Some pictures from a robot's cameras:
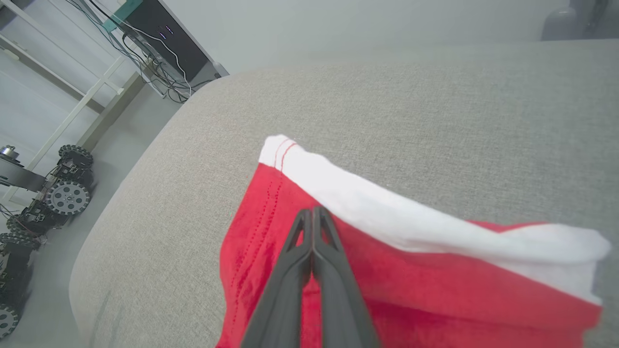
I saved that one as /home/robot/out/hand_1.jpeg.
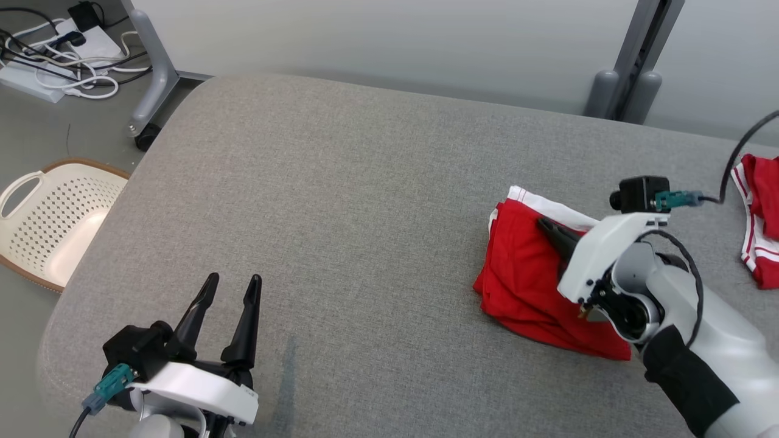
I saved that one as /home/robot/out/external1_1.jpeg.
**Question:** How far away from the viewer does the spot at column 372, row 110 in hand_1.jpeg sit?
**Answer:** About 217 millimetres

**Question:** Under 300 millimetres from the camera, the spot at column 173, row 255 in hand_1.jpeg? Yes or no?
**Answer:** Yes

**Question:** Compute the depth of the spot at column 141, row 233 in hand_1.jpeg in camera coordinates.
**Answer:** About 302 millimetres

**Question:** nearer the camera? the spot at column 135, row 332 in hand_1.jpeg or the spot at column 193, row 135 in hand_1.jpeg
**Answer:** The spot at column 135, row 332 in hand_1.jpeg

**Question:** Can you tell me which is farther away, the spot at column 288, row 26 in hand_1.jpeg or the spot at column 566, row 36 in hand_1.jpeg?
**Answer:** The spot at column 288, row 26 in hand_1.jpeg

